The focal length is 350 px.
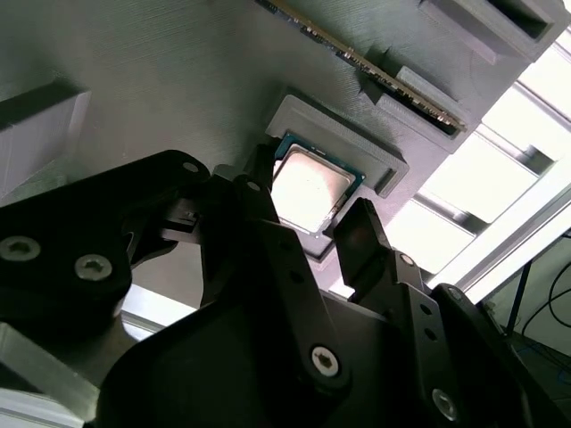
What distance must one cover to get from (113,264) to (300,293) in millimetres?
38

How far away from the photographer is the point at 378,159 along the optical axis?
14.2 cm

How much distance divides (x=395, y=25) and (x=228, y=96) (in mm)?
67

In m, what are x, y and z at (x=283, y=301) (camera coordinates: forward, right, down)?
(0.071, 0.000, 0.018)

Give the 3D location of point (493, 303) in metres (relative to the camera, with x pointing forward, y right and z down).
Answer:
(1.179, 0.704, 0.309)

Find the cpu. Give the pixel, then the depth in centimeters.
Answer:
(310, 187), 14.6 centimeters

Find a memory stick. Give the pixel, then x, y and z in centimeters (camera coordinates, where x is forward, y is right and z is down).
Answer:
(358, 62), at (10.8, 2.3, -4.6)

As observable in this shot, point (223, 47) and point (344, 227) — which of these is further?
point (344, 227)

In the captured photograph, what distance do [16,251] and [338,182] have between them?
110 mm

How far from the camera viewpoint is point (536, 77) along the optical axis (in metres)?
0.141

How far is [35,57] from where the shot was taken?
0.133m

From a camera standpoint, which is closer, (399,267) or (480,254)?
(399,267)

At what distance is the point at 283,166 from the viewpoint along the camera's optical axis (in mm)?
141

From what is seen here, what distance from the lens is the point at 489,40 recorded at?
0.118m

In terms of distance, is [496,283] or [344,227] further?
[496,283]

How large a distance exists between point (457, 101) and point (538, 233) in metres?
0.094

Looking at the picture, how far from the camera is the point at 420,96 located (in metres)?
0.115

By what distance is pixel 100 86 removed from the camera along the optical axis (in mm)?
138

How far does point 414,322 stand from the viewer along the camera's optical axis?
85mm
